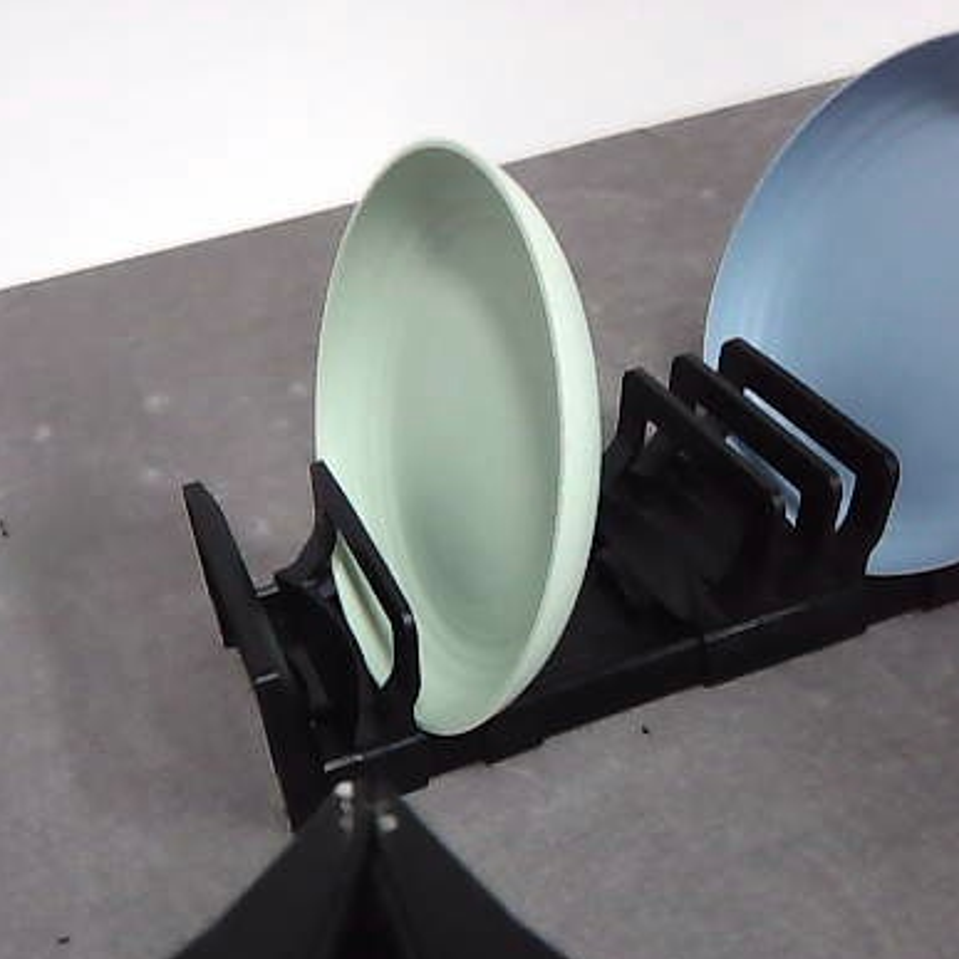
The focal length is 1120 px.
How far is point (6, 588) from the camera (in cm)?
52.9
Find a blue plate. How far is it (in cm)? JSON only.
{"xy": [932, 258], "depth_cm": 44.5}
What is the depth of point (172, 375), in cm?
65.6
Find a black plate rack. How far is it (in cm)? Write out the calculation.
Pixel: (729, 556)
Edges: (634, 373), (723, 680)
Apparent span = √((723 - 634)² + (680 - 373)²) = 320 px
True span ≈ 13.3 cm
Depth = focal length × true span / apparent span = 1120 × 13.3 / 320 = 46.5 cm
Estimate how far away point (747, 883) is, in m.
0.367
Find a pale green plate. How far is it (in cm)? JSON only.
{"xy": [454, 397], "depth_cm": 40.9}
